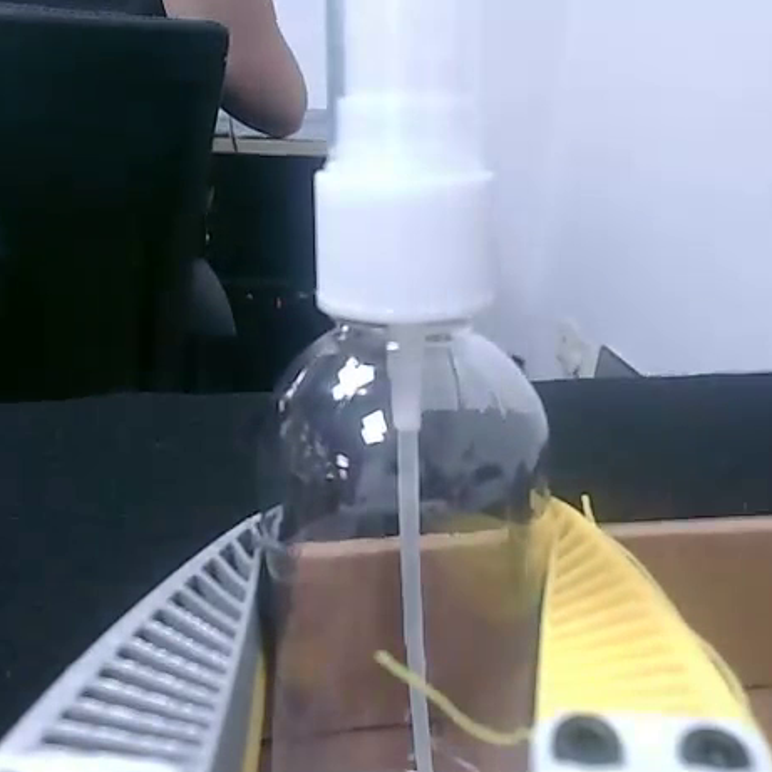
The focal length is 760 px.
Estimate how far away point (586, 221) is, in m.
1.54
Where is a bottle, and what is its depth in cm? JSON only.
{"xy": [407, 441], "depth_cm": 9.6}
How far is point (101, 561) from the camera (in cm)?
23.5
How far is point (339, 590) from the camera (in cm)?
9.9
